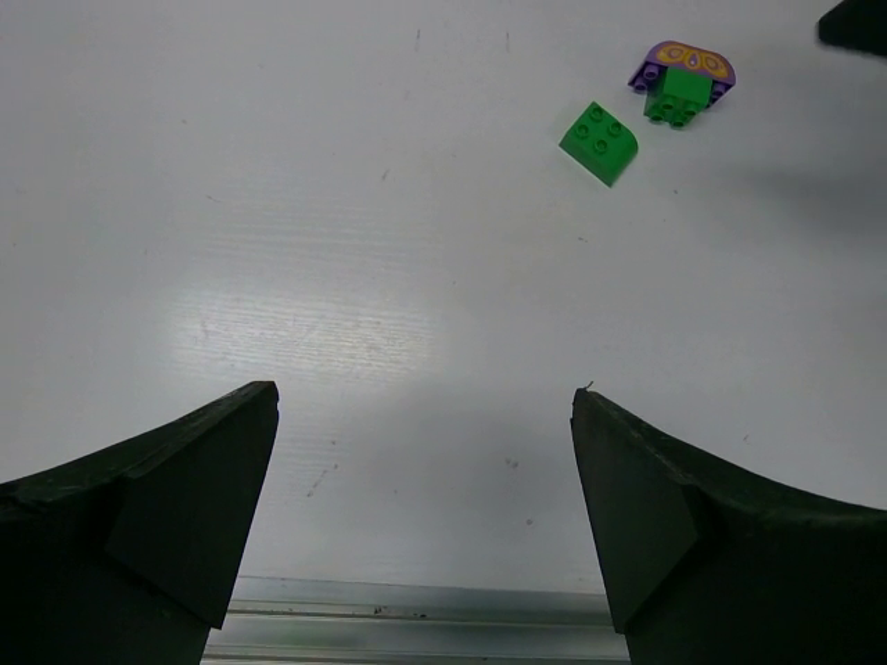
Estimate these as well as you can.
Q: If the photo were mistakenly rotated 180 degrees and then flipped top-to-bottom, which side of centre would the purple lego located at [670, 54] be on, right or left?
A: left
Q: If the wrist turned the camera toward the purple lego located at [670, 54], would it be turning left or right?
A: right
